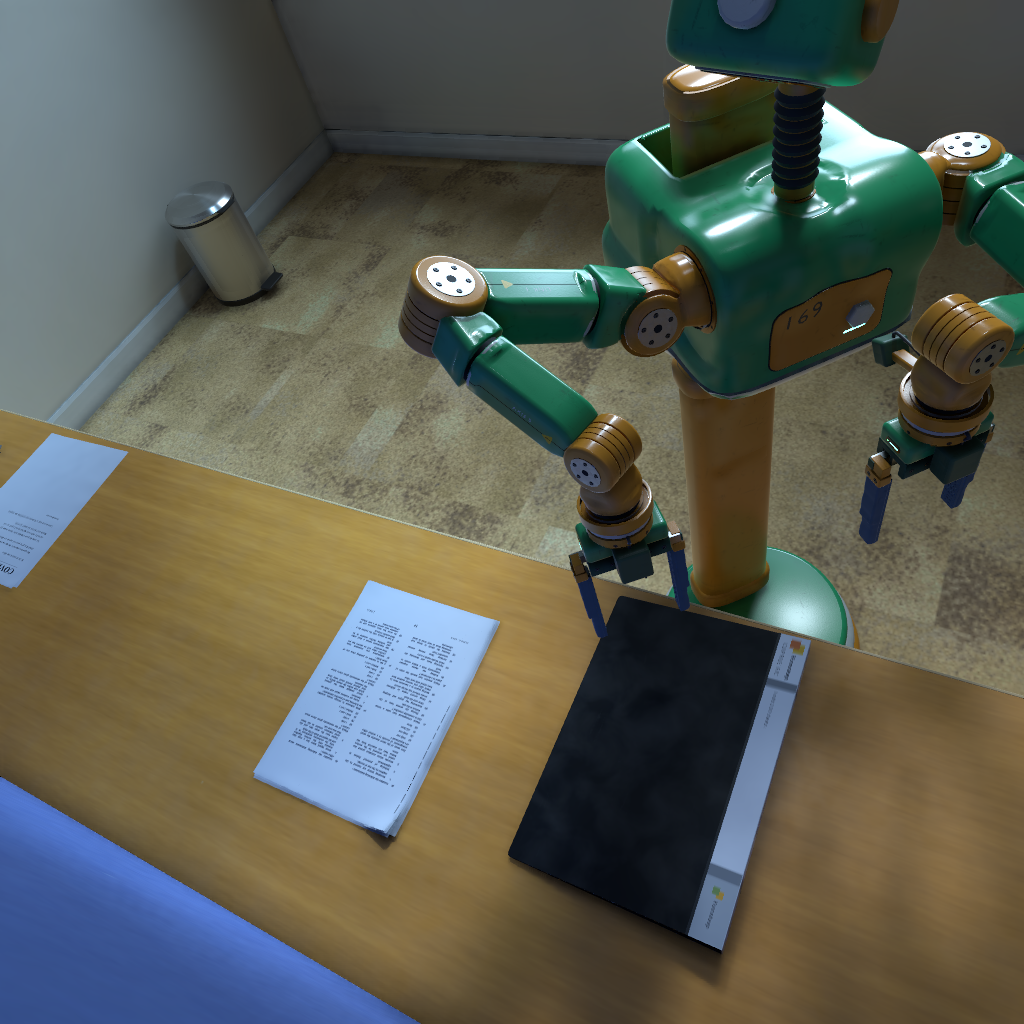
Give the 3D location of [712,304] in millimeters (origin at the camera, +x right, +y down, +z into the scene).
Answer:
(199, -206, 799)

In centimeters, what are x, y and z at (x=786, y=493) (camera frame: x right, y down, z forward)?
(68.0, -4.6, 199.2)

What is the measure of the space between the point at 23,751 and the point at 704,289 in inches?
42.76

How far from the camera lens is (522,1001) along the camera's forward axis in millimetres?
812

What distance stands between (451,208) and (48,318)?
145.9 cm

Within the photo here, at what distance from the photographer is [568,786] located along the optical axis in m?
0.923

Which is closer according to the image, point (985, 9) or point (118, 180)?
point (985, 9)

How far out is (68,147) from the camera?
253.8 cm

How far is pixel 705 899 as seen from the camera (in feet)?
2.652

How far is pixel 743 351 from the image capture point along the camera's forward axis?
84.6cm

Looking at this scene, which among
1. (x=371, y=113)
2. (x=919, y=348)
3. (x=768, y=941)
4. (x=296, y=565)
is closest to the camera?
(x=919, y=348)

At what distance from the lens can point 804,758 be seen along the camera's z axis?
891 millimetres

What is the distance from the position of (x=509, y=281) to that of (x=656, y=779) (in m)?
0.558

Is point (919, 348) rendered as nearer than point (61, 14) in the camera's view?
Yes

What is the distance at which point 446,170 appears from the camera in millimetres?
3260

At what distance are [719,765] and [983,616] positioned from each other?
112.5cm

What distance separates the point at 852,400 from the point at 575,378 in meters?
0.766

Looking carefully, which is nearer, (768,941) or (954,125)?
(768,941)

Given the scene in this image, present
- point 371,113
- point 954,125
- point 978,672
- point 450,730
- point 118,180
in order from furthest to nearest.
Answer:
1. point 371,113
2. point 118,180
3. point 954,125
4. point 978,672
5. point 450,730

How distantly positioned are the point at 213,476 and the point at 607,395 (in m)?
1.263

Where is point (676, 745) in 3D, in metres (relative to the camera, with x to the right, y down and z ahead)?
(0.187, 0.265, 0.914)

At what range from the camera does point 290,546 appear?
1242 millimetres

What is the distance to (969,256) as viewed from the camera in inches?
91.90
